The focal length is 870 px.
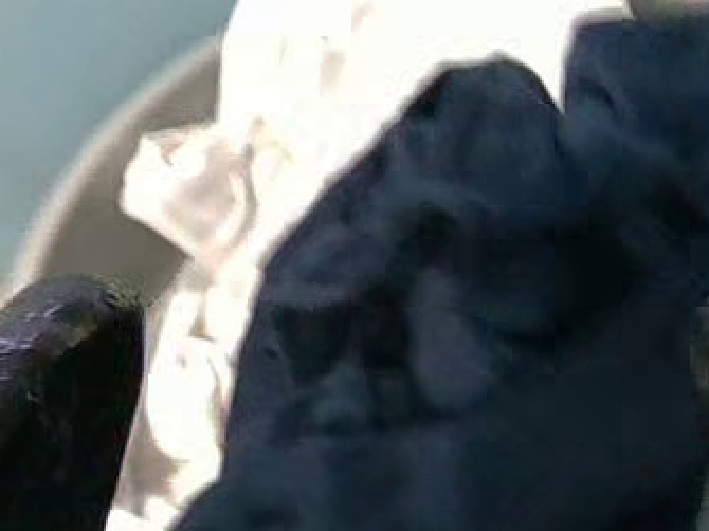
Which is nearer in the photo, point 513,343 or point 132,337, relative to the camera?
point 132,337

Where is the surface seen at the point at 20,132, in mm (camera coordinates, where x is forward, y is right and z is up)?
(405, -159, 63)

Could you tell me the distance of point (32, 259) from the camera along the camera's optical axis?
0.362 meters

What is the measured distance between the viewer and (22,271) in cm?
35.9

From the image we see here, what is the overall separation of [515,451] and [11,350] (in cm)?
14.0

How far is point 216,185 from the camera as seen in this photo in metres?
0.394

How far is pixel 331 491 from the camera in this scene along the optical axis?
0.681 feet

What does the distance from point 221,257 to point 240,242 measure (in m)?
0.011

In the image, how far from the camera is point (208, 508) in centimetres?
23.4

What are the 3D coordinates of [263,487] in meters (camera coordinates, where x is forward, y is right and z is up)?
(0.222, -0.024, -0.058)

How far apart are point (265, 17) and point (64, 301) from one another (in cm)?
32.1

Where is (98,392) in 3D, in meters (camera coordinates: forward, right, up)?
(0.086, -0.026, -0.013)

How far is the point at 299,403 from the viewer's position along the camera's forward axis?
0.759 feet

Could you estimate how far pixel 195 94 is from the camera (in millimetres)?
400

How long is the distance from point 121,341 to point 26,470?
0.94 inches

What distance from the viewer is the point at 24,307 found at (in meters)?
0.086

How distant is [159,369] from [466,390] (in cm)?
18.5

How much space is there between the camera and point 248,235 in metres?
0.381

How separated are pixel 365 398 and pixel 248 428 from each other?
0.040m
